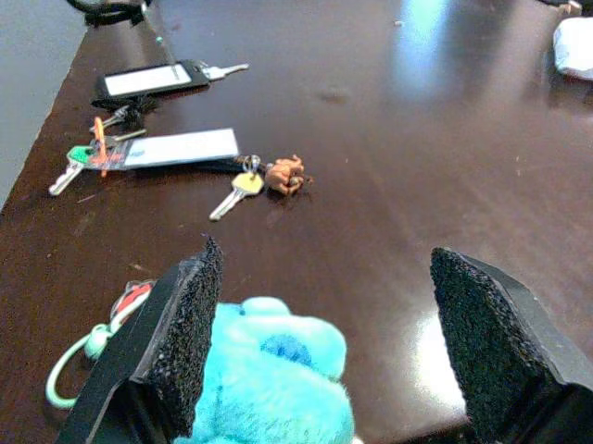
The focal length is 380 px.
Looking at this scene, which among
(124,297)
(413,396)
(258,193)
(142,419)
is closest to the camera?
(142,419)

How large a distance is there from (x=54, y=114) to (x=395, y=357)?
386 mm

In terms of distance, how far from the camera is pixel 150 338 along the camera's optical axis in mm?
72

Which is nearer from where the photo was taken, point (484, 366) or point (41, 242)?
point (484, 366)

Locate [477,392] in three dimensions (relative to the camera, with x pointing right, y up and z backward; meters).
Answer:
(0.040, -0.038, -0.084)

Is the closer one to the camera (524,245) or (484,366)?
(484,366)

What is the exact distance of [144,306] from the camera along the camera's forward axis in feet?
0.27

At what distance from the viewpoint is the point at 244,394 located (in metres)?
0.12

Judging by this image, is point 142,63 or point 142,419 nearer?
point 142,419

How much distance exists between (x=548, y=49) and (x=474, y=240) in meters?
0.37

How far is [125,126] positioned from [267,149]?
14.1 centimetres

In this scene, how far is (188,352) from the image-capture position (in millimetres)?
80

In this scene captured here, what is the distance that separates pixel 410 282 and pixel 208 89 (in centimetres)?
29.5

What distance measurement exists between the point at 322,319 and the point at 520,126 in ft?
0.87

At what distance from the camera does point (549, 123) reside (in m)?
0.33

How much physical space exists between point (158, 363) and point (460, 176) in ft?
0.87

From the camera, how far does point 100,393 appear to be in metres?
0.06

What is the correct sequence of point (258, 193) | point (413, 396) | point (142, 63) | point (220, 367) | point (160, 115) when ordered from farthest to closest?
point (142, 63)
point (160, 115)
point (258, 193)
point (413, 396)
point (220, 367)

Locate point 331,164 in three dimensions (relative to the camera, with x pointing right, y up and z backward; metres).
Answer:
(0.027, 0.045, -0.295)

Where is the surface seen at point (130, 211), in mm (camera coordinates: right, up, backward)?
(-118, 7, -265)

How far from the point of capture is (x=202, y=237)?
0.24 metres

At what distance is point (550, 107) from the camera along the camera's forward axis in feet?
1.16

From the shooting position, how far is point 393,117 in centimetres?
34.6
